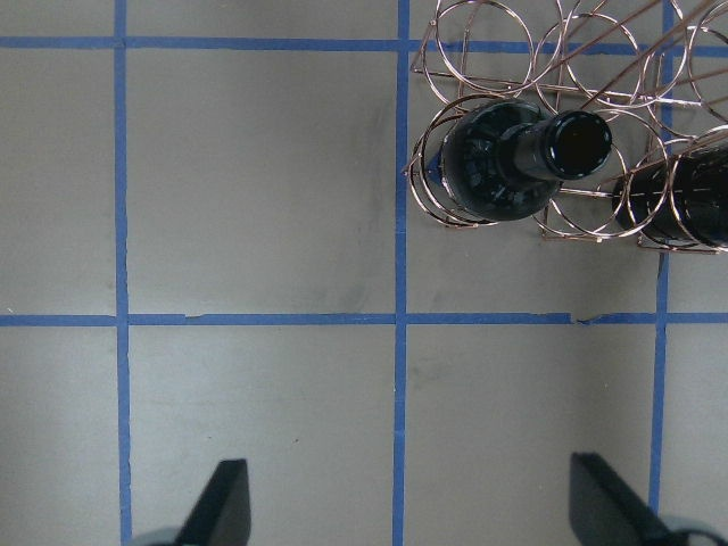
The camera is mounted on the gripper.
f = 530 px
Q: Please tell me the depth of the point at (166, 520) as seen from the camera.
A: It's roughly 47.1 cm from the lens.
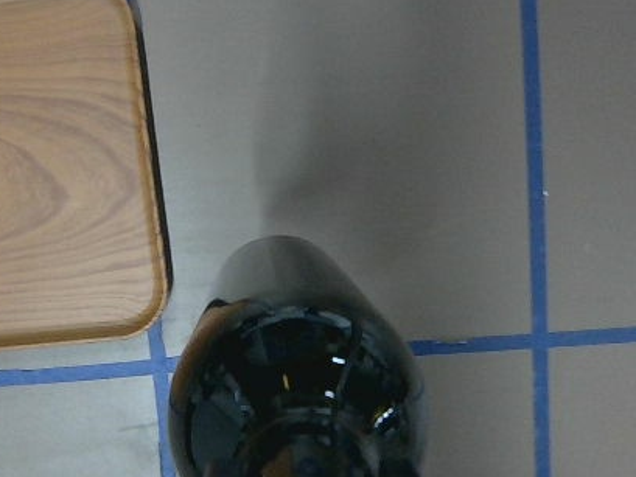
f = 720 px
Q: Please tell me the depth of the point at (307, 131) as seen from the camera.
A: It's roughly 44.2 cm from the lens.
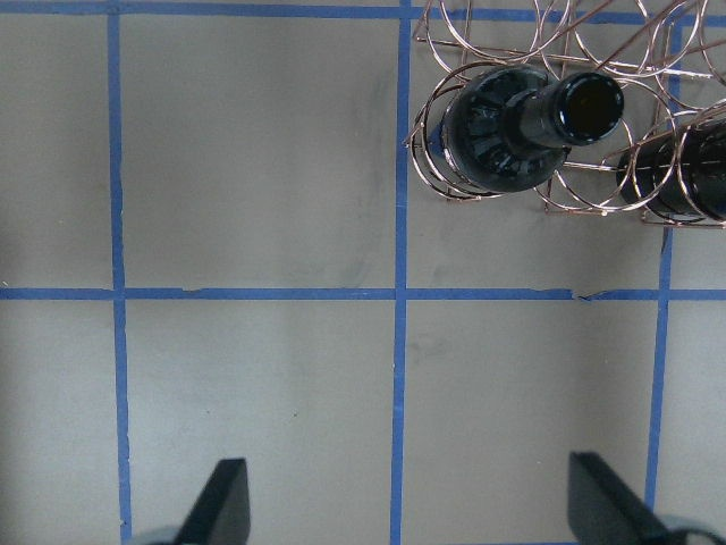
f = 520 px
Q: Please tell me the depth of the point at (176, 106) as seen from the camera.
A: It's roughly 44.1 cm from the lens.
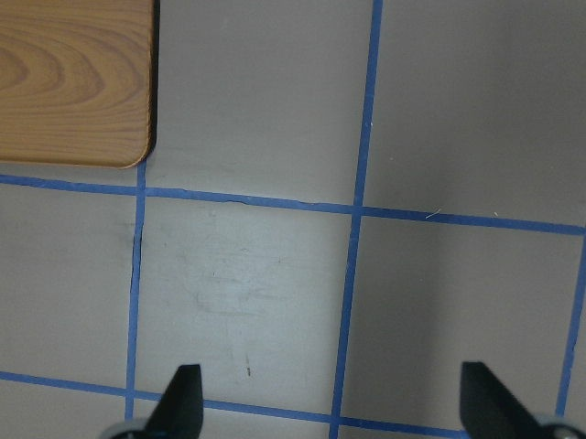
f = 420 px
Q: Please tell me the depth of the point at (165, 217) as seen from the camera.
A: It's roughly 47.2 cm from the lens.
